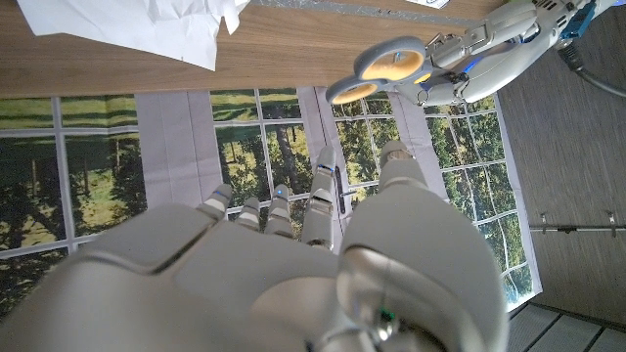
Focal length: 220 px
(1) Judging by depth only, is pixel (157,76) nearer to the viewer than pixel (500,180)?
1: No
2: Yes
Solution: 2: Yes
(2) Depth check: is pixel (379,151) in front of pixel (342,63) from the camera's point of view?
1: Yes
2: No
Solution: 2: No
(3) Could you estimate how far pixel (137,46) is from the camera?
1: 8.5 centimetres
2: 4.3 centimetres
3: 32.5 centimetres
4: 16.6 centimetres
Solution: 3: 32.5 centimetres
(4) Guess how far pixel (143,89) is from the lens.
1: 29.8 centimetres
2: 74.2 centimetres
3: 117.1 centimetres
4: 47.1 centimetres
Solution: 4: 47.1 centimetres
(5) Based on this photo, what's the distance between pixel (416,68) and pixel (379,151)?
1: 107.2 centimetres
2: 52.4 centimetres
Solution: 2: 52.4 centimetres
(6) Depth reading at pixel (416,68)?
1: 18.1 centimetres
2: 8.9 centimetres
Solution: 1: 18.1 centimetres
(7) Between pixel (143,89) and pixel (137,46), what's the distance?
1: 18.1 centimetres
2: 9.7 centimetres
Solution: 1: 18.1 centimetres
